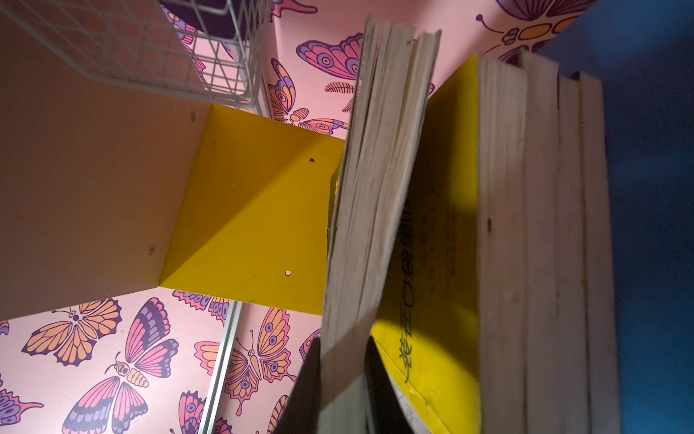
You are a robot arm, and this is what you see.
- camera range to the black book at 375,188: 8.0 cm.
- point 182,215 behind point 362,359 (depth): 18.3 cm.
- depth reading for point 513,328: 8.2 cm.
- depth reading for point 284,56: 36.8 cm.
